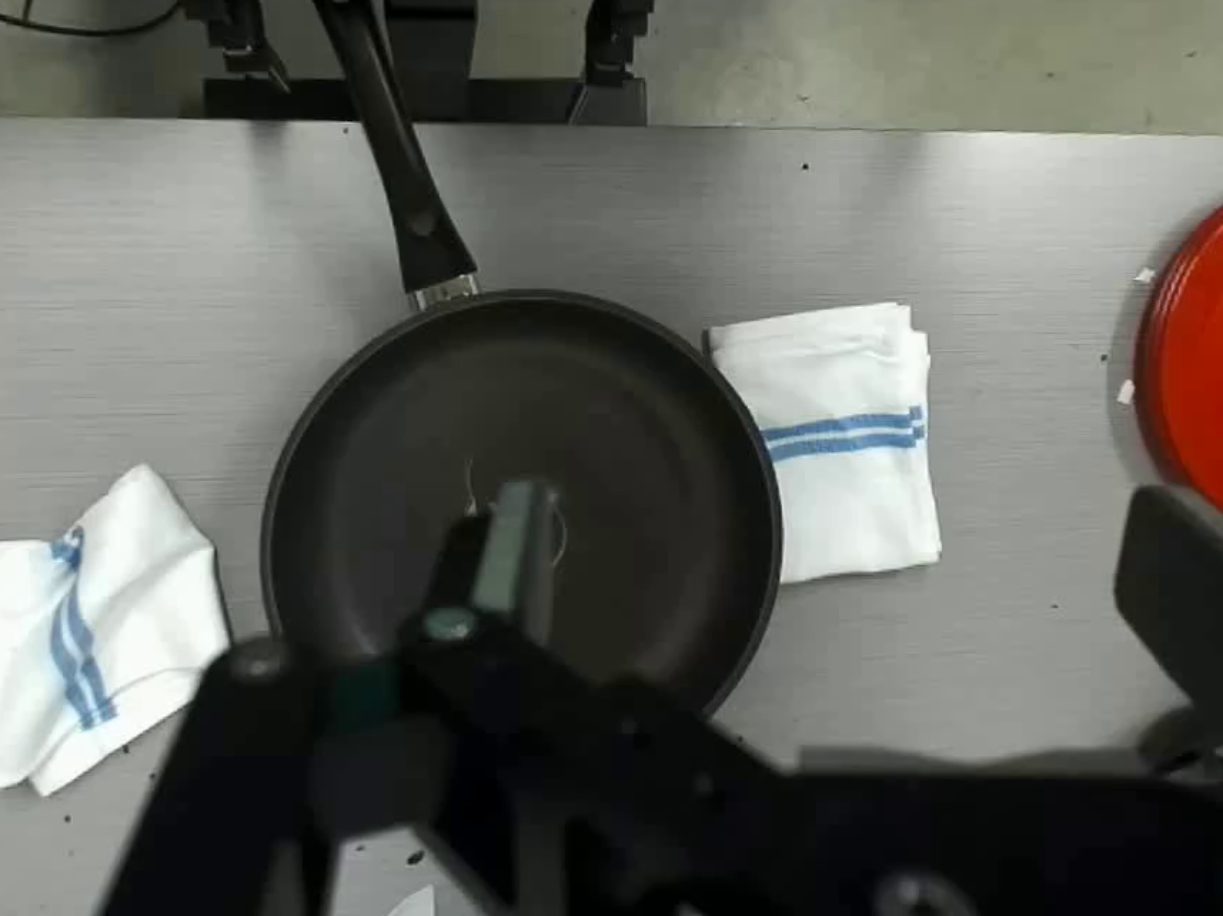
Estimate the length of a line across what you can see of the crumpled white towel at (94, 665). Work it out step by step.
True span ≈ 13.3 cm
Opposite edges: (41, 540), (127, 743)
Span in pixels = √((127 - 41)² + (743 - 540)²) = 220 px
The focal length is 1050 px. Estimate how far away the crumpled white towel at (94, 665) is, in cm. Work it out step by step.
Depth = focal length · true span / span in pixels = 1050 · 13.3 / 220 = 63.5 cm
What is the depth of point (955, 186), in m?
0.71
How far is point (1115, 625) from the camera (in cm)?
75.5
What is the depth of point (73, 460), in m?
0.63
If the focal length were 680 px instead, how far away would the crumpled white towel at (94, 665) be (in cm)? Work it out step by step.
Depth = focal length · true span / span in pixels = 680 · 13.3 / 220 = 41.1 cm
